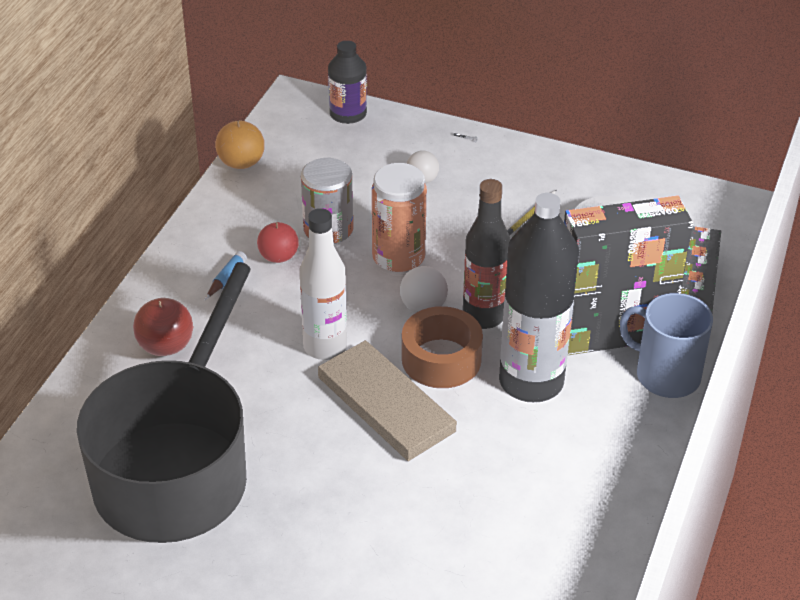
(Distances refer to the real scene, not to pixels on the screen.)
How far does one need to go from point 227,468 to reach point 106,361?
0.336m

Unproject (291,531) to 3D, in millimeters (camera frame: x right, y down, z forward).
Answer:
(-133, 283, 1908)

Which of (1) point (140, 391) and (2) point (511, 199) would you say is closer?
(1) point (140, 391)

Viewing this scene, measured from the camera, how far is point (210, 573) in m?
1.862

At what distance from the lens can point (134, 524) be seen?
187.6 cm

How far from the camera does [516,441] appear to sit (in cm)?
201.5

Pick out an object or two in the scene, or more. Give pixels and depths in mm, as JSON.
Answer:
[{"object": "can", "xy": [329, 193], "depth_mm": 2219}]

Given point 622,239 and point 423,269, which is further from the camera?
point 423,269

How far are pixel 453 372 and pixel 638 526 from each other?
32.3 cm

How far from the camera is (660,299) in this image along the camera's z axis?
6.741 ft

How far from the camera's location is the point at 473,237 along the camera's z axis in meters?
2.071

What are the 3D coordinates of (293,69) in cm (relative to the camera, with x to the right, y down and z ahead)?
(-25.6, -55.4, 375.2)

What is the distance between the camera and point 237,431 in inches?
77.22

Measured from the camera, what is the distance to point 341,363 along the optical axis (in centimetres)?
208.4

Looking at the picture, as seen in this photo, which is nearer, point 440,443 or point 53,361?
point 440,443

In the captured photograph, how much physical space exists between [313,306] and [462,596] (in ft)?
1.455

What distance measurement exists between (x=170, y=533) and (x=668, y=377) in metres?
0.674

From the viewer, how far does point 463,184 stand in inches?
94.18
